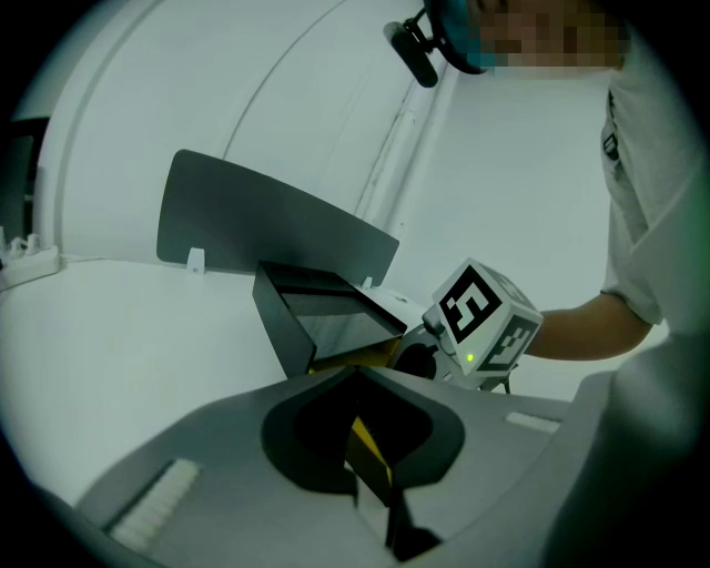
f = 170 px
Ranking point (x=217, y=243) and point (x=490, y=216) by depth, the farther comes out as point (x=490, y=216).
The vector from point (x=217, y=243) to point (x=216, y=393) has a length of 31.9 cm.
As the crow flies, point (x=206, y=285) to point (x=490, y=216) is 105.8 cm.
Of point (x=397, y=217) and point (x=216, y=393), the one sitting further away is point (x=397, y=217).
